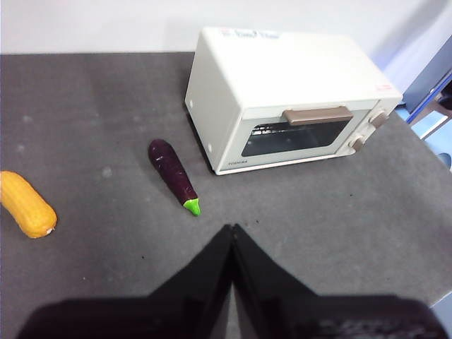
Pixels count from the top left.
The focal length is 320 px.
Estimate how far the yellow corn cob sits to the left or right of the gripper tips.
0.275 meters left

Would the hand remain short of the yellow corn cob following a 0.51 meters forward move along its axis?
no

